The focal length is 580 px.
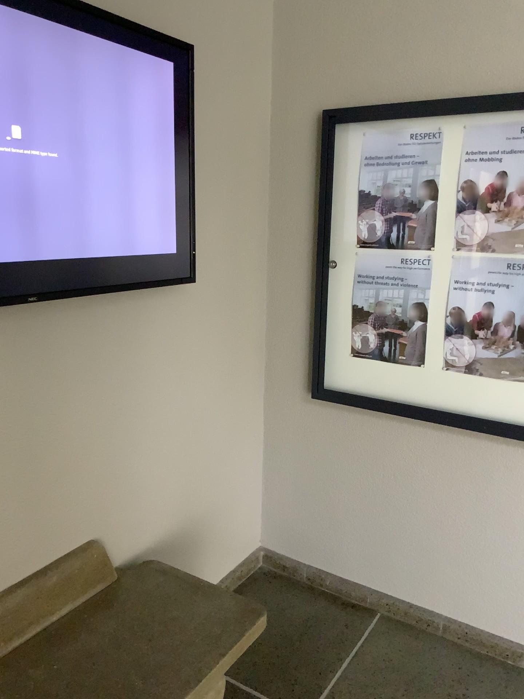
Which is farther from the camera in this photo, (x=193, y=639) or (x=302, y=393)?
(x=302, y=393)

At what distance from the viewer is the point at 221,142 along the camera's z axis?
211cm

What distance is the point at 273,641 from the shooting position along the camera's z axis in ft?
7.25

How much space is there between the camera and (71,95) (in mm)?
1459

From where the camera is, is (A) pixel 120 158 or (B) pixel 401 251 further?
(B) pixel 401 251

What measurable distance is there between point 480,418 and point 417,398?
0.24 meters

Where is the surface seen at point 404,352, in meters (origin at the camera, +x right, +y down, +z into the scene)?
(0.55, 0.04, 2.22)

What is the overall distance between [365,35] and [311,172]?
51 cm

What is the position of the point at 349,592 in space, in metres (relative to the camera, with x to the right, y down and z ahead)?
(0.38, 1.07, 2.47)

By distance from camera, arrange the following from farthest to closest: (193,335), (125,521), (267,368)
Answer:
(267,368) > (193,335) > (125,521)

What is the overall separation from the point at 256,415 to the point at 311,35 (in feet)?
5.11

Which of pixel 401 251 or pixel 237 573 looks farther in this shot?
pixel 237 573

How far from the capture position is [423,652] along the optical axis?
2184 millimetres

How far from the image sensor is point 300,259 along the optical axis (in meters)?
2.39

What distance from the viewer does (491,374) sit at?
6.65 feet

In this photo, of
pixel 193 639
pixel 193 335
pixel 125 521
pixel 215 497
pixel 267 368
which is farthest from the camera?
pixel 267 368

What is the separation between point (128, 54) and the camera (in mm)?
1589

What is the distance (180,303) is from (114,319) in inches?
12.4

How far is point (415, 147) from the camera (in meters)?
2.05

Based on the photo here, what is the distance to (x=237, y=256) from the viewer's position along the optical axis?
232 cm

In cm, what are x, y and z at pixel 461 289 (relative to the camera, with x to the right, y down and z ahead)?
(71, -19, 206)

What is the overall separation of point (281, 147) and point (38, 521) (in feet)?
5.37

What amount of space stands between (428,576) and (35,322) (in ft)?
5.86
